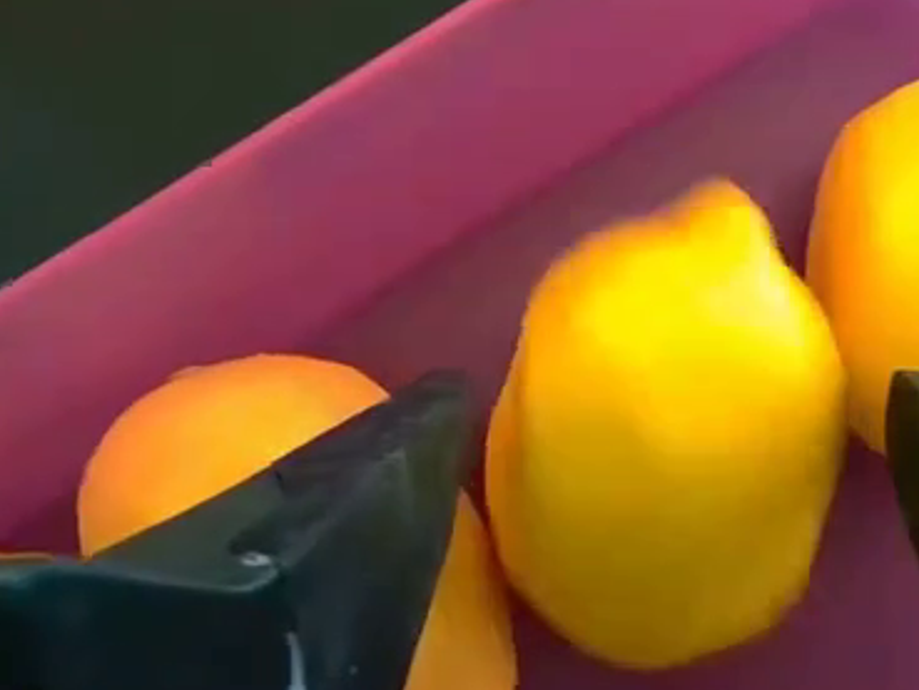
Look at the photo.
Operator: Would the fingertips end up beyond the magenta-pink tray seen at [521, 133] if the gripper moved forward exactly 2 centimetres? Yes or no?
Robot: No.
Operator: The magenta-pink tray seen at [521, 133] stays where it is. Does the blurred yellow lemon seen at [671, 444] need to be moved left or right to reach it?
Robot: Left.
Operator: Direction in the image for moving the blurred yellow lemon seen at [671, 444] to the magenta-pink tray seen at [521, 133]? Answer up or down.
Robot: Up.
